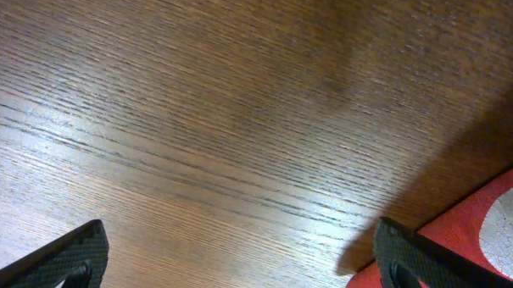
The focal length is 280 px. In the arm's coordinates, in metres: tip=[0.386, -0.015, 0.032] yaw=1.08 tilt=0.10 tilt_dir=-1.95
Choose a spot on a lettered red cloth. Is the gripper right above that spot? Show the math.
Lettered red cloth: pixel (472, 229)
Going straight down, the gripper lands at: (249, 168)
Offset right in the picture ≈ 0.098 m
Offset up in the picture ≈ -0.016 m
Picture right, in the arm's axes = (cos(yaw), sin(yaw)) = (cos(1.08), sin(1.08)) = (0.471, 0.882)
Picture up, in the arm's axes = (-sin(yaw), cos(yaw)) = (-0.882, 0.471)
Move = offset right × picture right + offset up × picture up = 0.098 × (0.471, 0.882) + (-0.016) × (-0.882, 0.471) = (0.060, 0.079) m
New position = tip + move = (0.386, -0.015) + (0.060, 0.079) = (0.446, 0.064) m
Length of the move = √(0.060² + 0.079²) = 0.099 m
Lined up (within 0.02 m)? 0.099 ≥ 0.02, so no
